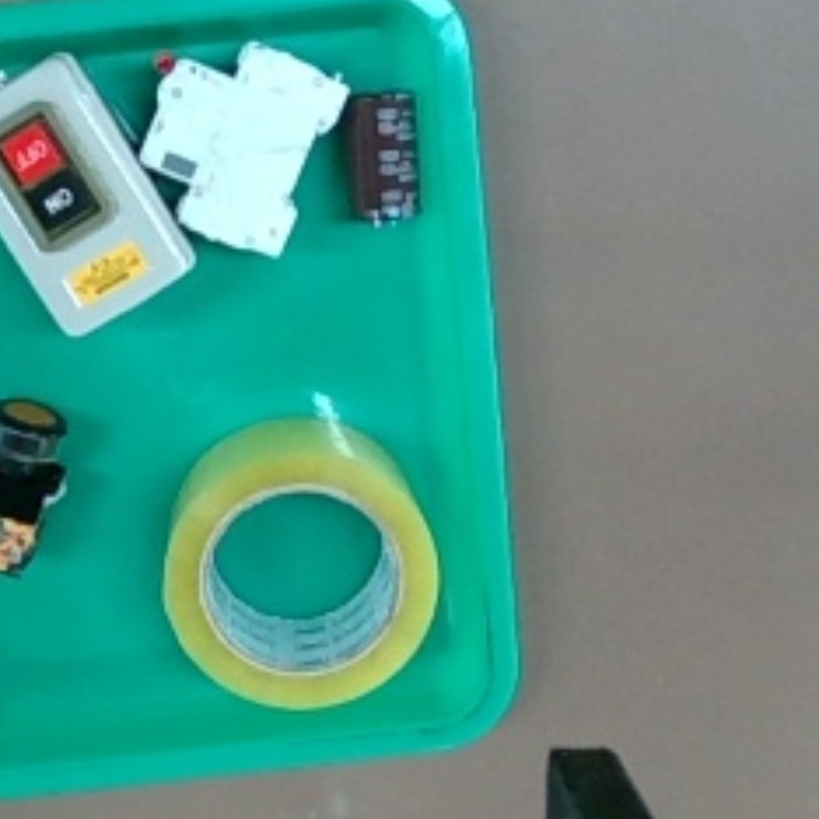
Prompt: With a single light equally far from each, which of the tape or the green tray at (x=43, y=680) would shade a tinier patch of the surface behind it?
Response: the tape

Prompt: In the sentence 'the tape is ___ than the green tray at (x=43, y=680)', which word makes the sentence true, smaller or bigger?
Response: smaller

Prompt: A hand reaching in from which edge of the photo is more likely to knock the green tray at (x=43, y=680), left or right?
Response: left

